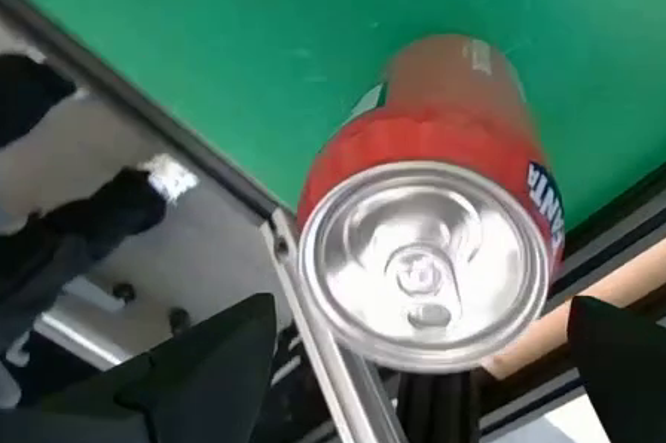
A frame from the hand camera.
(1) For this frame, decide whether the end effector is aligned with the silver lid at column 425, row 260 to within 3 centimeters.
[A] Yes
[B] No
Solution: A
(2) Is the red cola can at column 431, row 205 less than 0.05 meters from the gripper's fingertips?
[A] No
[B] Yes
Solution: B
